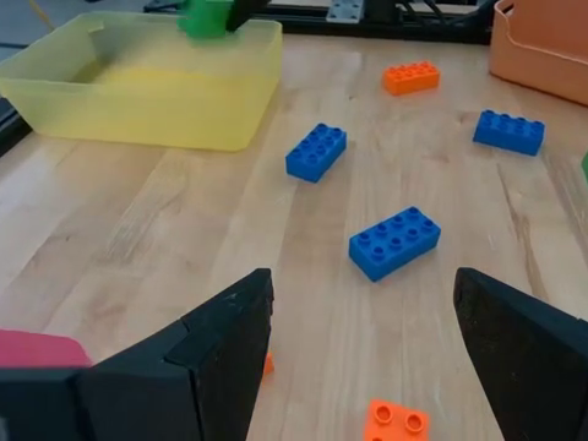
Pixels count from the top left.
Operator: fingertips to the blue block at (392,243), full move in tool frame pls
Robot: right: 3.7 centimetres / down: 5.6 centimetres / forward: 17.3 centimetres
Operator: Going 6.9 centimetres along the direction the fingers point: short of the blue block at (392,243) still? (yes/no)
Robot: yes
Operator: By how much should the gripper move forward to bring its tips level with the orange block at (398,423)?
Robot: 6.0 centimetres
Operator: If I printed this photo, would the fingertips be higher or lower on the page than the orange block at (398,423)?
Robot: higher
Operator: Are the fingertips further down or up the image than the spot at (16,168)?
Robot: down
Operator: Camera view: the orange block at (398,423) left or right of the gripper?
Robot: right
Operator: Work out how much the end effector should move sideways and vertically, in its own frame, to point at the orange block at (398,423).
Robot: right: 2.7 centimetres / down: 11.0 centimetres
